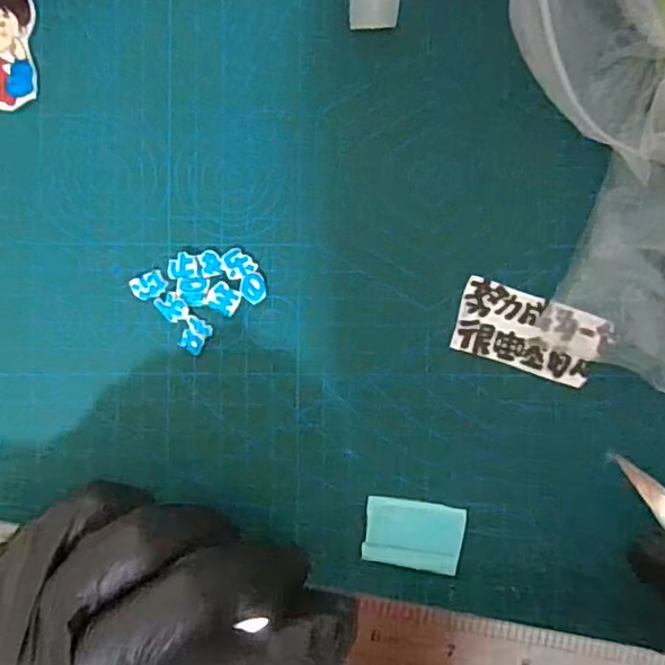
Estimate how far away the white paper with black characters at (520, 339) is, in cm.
24.9
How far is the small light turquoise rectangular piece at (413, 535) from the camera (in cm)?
24.7
